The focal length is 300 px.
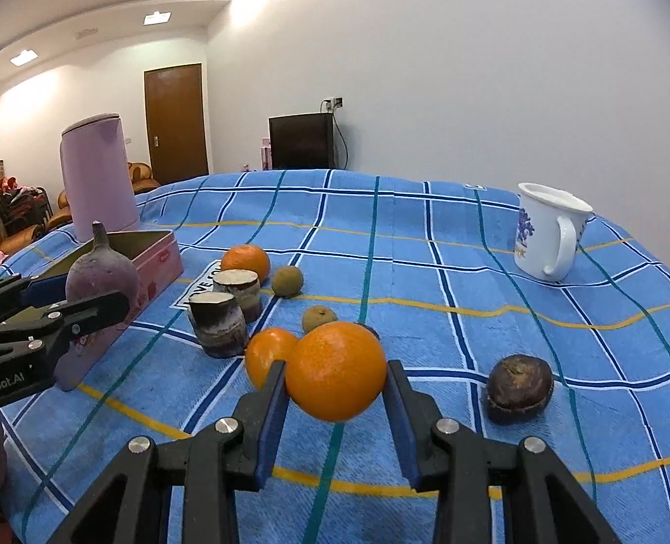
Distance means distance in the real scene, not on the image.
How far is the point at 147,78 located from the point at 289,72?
9.028 feet

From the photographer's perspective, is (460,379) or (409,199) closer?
(460,379)

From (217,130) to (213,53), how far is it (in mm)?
1216

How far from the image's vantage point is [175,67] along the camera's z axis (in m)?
3.190

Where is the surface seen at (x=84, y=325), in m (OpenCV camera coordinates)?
(-0.124, 0.024, 0.108)

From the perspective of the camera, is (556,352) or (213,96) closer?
(556,352)

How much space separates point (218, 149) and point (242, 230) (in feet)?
13.380

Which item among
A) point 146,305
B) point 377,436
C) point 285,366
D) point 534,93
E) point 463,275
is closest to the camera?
point 285,366

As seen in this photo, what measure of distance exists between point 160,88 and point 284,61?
8.436 feet

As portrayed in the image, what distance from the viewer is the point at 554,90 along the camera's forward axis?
782 millimetres

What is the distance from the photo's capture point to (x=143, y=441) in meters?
0.058

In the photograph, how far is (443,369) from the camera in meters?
0.179

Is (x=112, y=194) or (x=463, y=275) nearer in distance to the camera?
(x=463, y=275)

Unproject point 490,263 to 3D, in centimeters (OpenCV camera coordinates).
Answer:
(18.1, -1.2, 31.8)

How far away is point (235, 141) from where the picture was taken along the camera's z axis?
10.587 feet

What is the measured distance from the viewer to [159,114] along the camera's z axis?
3372 millimetres

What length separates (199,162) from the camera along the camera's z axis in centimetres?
408.1

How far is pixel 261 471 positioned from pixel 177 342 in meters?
0.179

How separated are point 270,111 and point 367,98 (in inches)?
49.15

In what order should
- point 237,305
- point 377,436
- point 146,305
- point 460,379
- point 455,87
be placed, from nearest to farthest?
point 377,436
point 460,379
point 237,305
point 146,305
point 455,87

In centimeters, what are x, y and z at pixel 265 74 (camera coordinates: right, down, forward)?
(-64.5, -187.1, 233.1)

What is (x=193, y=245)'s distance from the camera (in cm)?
37.1

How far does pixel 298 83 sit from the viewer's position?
2.014 m
